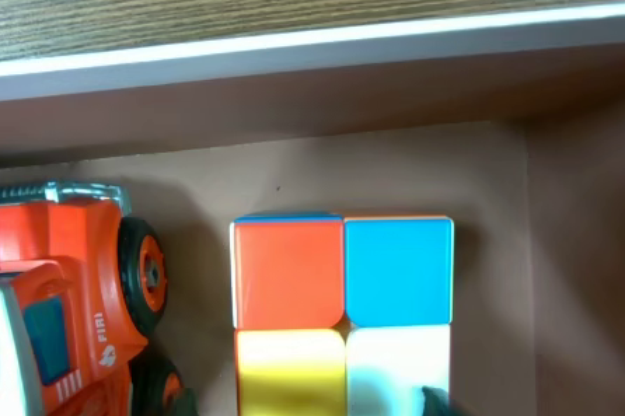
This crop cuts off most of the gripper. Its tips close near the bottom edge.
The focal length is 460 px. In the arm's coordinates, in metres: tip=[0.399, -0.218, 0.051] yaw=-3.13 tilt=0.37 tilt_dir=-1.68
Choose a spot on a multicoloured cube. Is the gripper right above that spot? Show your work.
Multicoloured cube: at (344, 278)
Where the gripper would land: (306, 393)
Offset right in the picture ≈ 0.008 m
Offset up in the picture ≈ 0.027 m
Picture right, in the arm's axes = (cos(yaw), sin(yaw)) = (cos(-3.13), sin(-3.13)) = (-1.000, -0.012)
Picture up, in the arm's axes = (-sin(yaw), cos(yaw)) = (0.012, -1.000)
Move = offset right × picture right + offset up × picture up = 0.008 × (-1.000, -0.012) + 0.027 × (0.012, -1.000) = (-0.008, -0.027) m
Goal = tip + move = (0.399, -0.218) + (-0.008, -0.027) = (0.391, -0.245) m
Length of the move = √((-0.008)² + (-0.027)²) = 0.028 m
Lined up (within 0.02 m)? 0.028 ≥ 0.02, so no
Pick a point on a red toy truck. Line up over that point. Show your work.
Red toy truck: at (13, 304)
Where the gripper would land: (306, 393)
Offset right in the picture ≈ -0.058 m
Offset up in the picture ≈ 0.023 m
Picture right, in the arm's axes = (cos(yaw), sin(yaw)) = (cos(-3.13), sin(-3.13)) = (-1.000, -0.012)
Picture up, in the arm's axes = (-sin(yaw), cos(yaw)) = (0.012, -1.000)
Move = offset right × picture right + offset up × picture up = -0.058 × (-1.000, -0.012) + 0.023 × (0.012, -1.000) = (0.058, -0.022) m
Goal = tip + move = (0.399, -0.218) + (0.058, -0.022) = (0.457, -0.240) m
Length of the move = √(0.058² + (-0.022)²) = 0.062 m
Lined up to begin with (within 0.02 m)? 0.062 ≥ 0.02, so no
